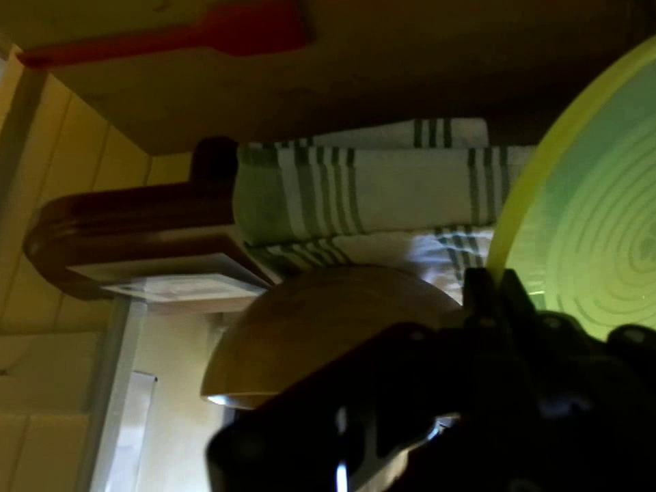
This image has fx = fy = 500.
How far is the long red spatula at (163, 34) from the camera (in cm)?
45.2
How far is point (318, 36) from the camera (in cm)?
43.4
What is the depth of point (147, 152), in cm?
61.5
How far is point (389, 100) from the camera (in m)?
0.51
